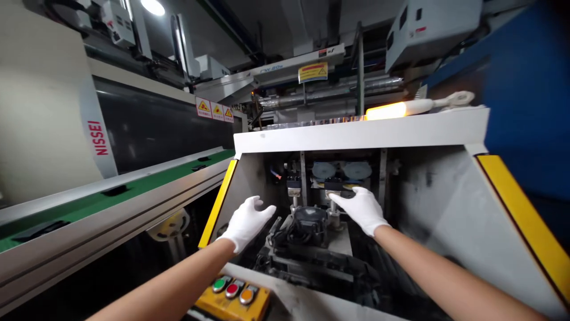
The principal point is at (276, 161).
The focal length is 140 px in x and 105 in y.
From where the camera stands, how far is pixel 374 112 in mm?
412

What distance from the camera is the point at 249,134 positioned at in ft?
1.758

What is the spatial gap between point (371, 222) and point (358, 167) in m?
0.320

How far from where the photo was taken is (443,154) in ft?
1.495

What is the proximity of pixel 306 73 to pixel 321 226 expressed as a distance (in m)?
1.703

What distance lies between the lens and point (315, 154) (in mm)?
897

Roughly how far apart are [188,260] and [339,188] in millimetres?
406

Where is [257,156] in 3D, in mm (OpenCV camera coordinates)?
(-102, -35, 744)

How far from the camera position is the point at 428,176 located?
54.4 centimetres

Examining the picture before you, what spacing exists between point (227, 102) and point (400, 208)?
2.312 meters

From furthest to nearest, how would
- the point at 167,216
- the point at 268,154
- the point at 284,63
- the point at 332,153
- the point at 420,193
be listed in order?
the point at 284,63 → the point at 268,154 → the point at 332,153 → the point at 420,193 → the point at 167,216

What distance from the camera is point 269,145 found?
0.529 m

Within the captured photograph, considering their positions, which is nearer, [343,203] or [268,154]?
[343,203]

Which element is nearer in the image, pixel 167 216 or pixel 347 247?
pixel 347 247

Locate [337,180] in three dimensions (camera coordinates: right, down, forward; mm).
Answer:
(188, 76, 437)

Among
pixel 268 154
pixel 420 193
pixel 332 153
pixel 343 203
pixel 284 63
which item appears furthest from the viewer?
pixel 284 63

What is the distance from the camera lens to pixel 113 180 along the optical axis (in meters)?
0.641

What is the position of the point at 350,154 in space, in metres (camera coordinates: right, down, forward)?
(0.394, -0.049, 0.757)

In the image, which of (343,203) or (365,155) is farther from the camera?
(365,155)

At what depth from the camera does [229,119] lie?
54.78 inches

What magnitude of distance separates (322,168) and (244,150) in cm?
33.3

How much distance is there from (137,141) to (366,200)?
1.449 metres

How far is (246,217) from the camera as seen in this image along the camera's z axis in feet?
0.932
